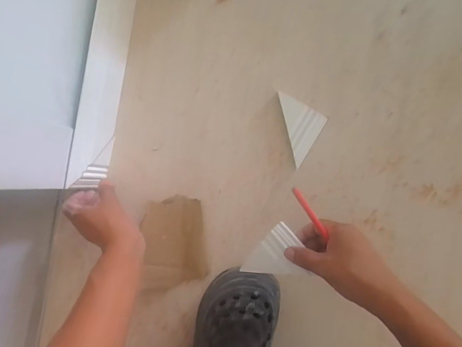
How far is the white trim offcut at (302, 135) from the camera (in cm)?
52.0
